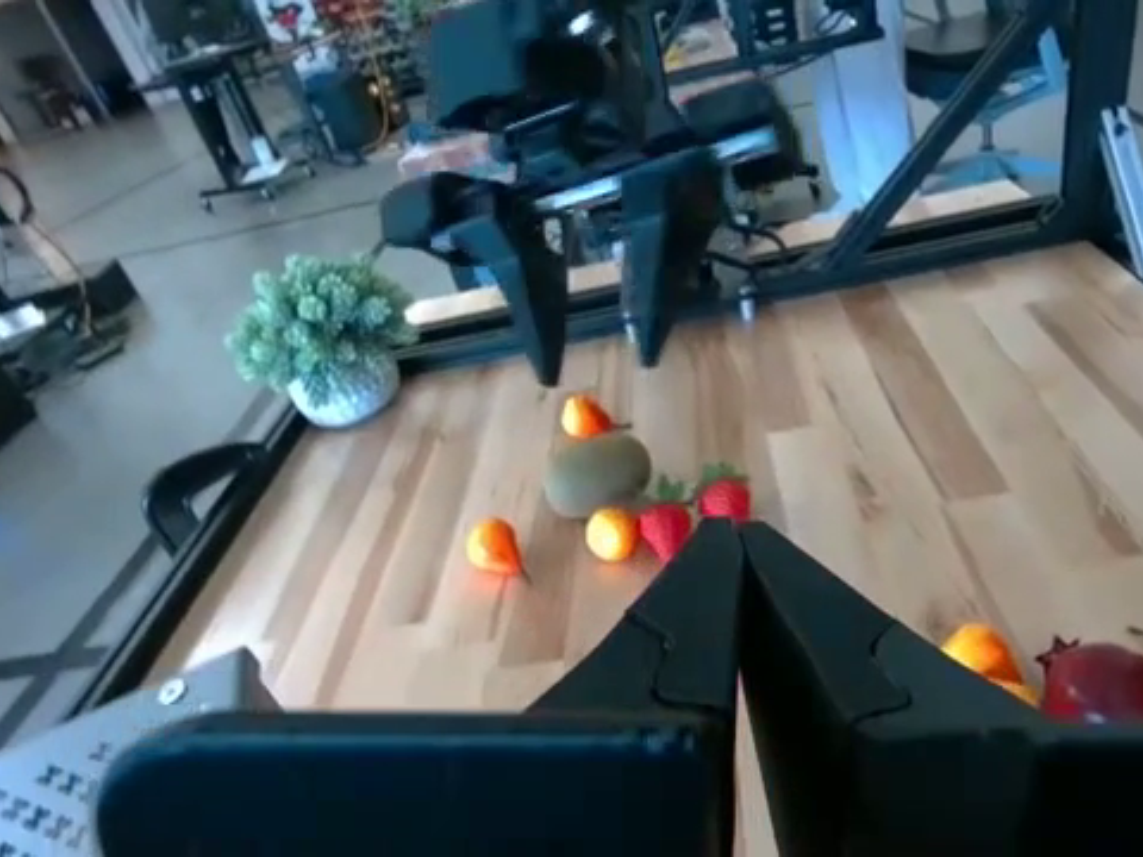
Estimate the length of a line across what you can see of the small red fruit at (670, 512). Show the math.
Real size ≈ 4.5 cm
Edges: (651, 549), (685, 486)
Apparent size = sqrt((685 - 651)^2 + (549 - 486)^2) = 72 px
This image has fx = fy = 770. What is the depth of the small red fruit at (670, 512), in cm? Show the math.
Depth = focal length * real size / apparent size = 770 * 4.5 / 72 = 48.1 cm
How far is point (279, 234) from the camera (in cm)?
461.7
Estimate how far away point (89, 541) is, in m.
2.324
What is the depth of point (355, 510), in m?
0.585
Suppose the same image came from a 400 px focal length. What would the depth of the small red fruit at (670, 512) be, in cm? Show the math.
Depth = focal length * real size / apparent size = 400 * 4.5 / 72 = 25.0 cm
